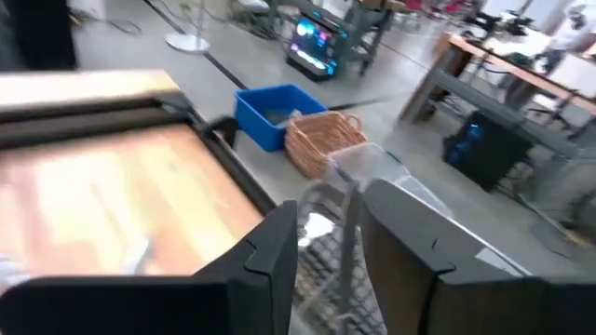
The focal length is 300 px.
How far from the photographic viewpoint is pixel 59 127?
41.9 cm

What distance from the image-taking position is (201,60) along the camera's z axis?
2.630m

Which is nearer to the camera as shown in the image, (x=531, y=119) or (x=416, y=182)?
(x=416, y=182)

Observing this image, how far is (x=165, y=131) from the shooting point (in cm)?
50.2

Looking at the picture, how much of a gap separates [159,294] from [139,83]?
634 millimetres

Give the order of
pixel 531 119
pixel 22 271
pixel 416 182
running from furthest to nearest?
pixel 531 119 → pixel 416 182 → pixel 22 271

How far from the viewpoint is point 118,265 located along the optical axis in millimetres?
319

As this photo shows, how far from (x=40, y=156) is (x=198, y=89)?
6.488 ft

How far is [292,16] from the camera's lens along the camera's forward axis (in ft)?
11.555

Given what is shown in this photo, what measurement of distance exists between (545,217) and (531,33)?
1.456m

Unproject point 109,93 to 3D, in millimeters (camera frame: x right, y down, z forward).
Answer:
(-325, -124, 520)

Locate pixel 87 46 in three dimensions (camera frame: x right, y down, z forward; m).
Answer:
(-1.576, -0.895, 2.250)

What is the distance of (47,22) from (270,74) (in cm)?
160.1

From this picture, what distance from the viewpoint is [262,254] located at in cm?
6.8

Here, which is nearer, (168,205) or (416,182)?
(168,205)

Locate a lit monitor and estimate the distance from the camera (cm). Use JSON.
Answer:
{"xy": [315, 42], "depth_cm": 293.8}

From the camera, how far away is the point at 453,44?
246.5 centimetres

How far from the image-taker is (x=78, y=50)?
2174mm
